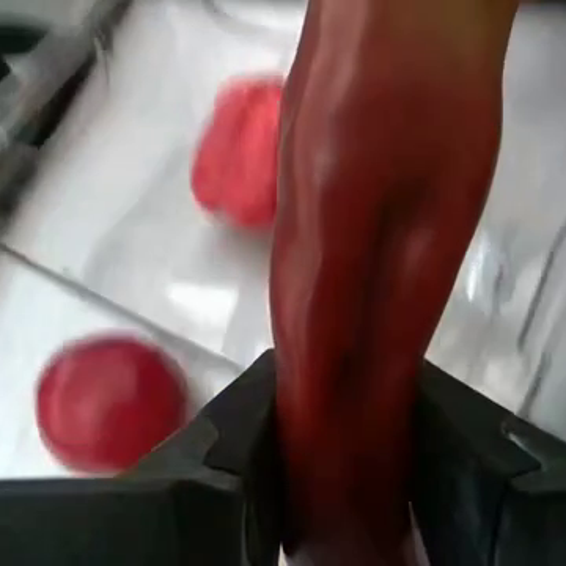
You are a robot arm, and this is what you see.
In standard image pixel coordinates, would the check x(the long dark red pepper at [384, 236]) > x(the round red fruit at [109, 400]) pass?
[a] no [b] yes
[b]
To put the long dark red pepper at [384, 236] at the image centre by turning the camera, should the camera turn right or left?
[a] left [b] right
[b]
Cropping in from just one edge, from which edge, bottom or top, would the long dark red pepper at [384, 236] survive longer than the round red fruit at [109, 400]?
[a] top [b] bottom
[b]
If both were the same real size, which would look bigger in the photo: the round red fruit at [109, 400] or the long dark red pepper at [384, 236]?
[a] the long dark red pepper [b] the round red fruit
[a]
